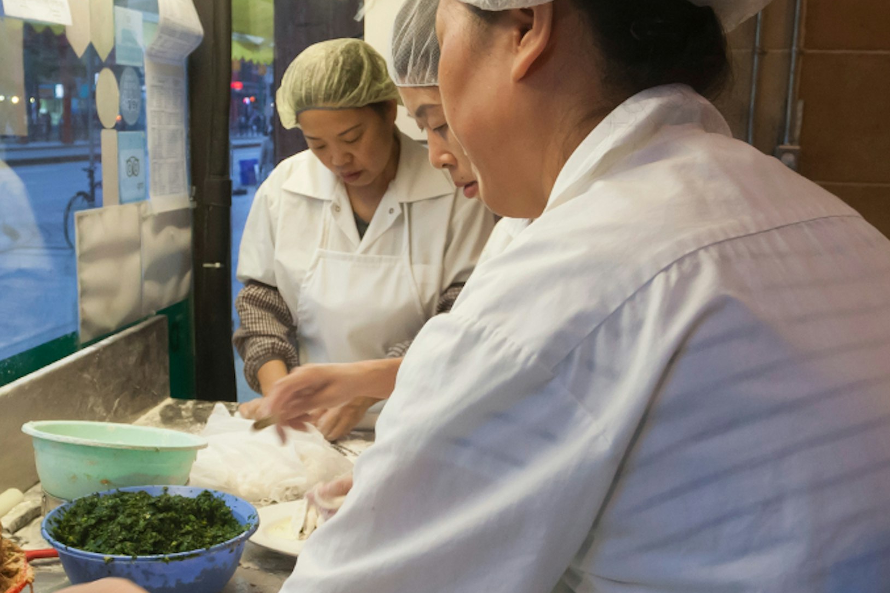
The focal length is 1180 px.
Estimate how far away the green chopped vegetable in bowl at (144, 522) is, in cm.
171.9
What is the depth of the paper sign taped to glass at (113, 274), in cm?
277.0
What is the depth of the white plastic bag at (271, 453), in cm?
215.6
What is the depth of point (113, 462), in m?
2.01
